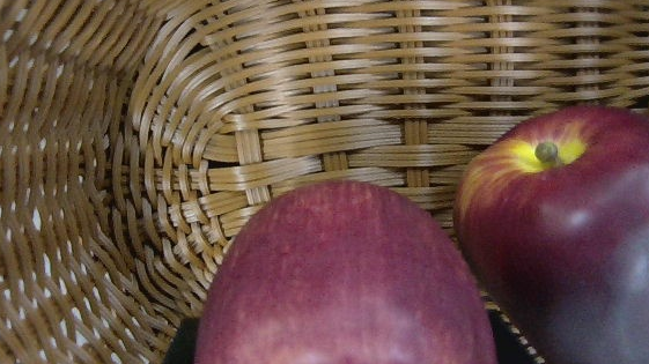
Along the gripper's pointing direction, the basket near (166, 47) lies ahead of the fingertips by 0.040 metres.
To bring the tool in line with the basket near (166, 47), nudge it left.
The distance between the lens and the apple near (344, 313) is 0.117 metres.
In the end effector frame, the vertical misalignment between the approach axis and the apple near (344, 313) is 0.026 metres up.
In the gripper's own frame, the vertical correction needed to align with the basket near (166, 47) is 0.089 metres up.
